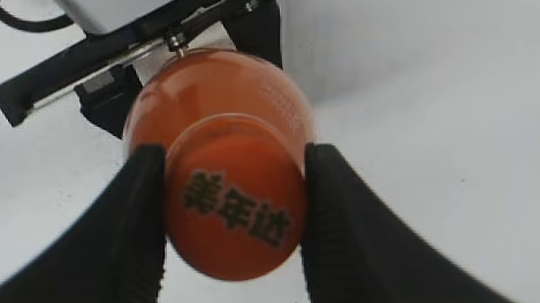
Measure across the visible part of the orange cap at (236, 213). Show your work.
Real size ≈ 3.3 cm
Opposite edges: (236, 114), (236, 280)
Apparent size = 280 - 114 = 166 px
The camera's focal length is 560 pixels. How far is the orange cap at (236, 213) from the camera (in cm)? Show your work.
Depth = focal length · real size / apparent size = 560 · 3.3 / 166 = 11.1 cm
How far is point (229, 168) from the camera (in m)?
0.110
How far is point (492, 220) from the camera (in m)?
0.371
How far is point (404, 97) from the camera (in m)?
0.363
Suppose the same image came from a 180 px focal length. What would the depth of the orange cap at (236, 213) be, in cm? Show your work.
Depth = focal length · real size / apparent size = 180 · 3.3 / 166 = 3.6 cm
